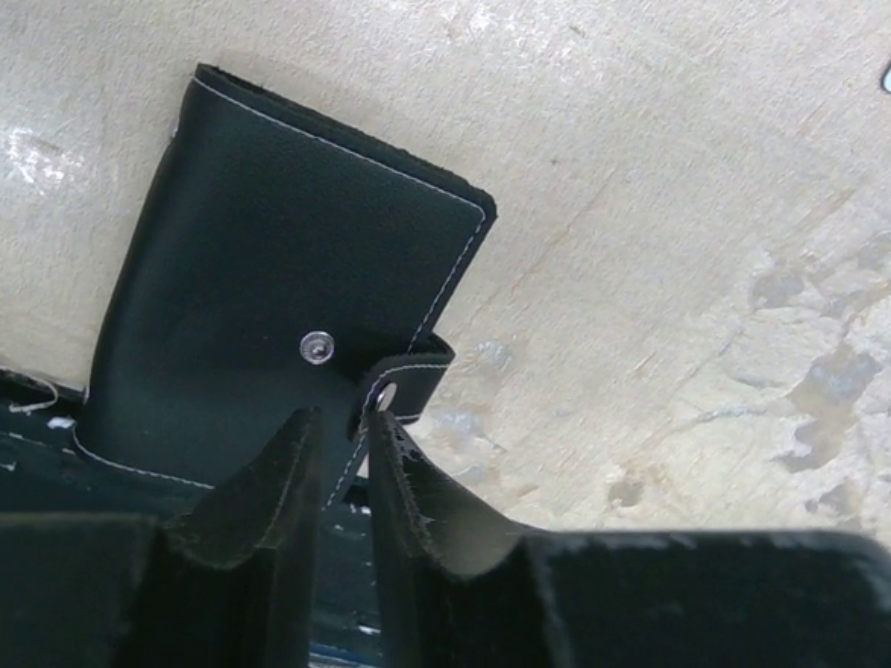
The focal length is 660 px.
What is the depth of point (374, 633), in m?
0.230
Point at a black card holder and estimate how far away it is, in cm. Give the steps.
Location: (307, 236)
Edge pixels: (128, 254), (448, 363)
Size in the image = sqrt((448 - 128)^2 + (363 - 254)^2) = 338 px
True size: about 8.5 cm
Distance from the camera = focal length * true size / size in the image = 660 * 8.5 / 338 = 16.6 cm
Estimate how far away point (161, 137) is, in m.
0.158
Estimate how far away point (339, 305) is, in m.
0.164
